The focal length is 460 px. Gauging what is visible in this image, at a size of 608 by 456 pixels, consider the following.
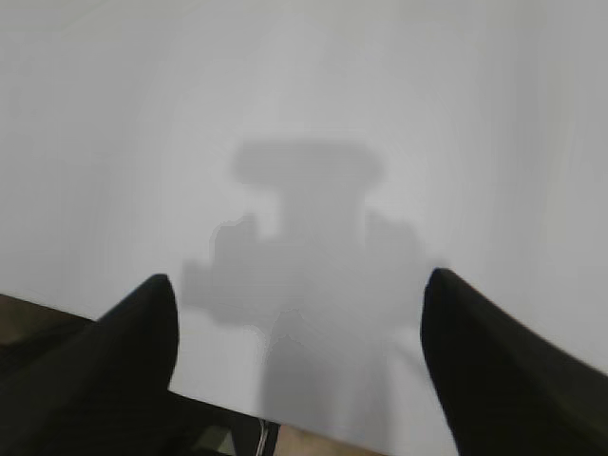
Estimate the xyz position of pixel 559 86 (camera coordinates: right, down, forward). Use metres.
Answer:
(0.146, -0.072, 0.272)

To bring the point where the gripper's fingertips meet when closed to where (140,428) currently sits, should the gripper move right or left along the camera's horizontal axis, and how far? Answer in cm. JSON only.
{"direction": "left", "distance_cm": 3.3}

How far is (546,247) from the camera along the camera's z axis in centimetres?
25.9

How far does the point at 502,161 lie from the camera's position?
10.50 inches

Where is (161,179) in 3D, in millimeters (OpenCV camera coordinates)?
(-84, -18, 269)

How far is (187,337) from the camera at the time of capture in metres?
0.254

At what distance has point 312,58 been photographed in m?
0.278

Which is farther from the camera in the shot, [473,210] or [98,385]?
[473,210]

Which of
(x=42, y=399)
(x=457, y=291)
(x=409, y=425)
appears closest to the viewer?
(x=42, y=399)

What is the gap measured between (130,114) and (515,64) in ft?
0.745

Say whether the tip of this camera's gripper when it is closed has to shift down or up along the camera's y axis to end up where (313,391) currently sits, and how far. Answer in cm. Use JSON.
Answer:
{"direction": "down", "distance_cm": 7.1}

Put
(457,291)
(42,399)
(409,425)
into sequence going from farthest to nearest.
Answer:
(409,425) → (457,291) → (42,399)

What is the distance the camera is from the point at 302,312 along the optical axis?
256mm

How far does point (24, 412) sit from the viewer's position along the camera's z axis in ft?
0.213

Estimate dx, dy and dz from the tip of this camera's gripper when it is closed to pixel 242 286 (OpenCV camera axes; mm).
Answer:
(-34, 17, 137)

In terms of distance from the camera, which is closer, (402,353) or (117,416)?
(117,416)

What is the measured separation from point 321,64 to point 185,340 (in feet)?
0.577

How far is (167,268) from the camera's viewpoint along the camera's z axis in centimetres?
26.0

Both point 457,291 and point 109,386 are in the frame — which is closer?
point 109,386

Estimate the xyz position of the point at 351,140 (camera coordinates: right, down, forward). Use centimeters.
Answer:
(2.6, -4.1, 27.0)

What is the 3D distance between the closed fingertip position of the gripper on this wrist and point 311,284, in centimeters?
13.8

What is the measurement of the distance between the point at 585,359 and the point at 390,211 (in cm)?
12.8

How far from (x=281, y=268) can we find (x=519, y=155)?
149 millimetres

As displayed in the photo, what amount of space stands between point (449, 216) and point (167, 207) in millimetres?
160

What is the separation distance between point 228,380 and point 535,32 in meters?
0.265

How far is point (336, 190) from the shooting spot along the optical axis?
0.266m

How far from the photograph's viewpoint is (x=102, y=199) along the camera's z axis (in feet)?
0.879
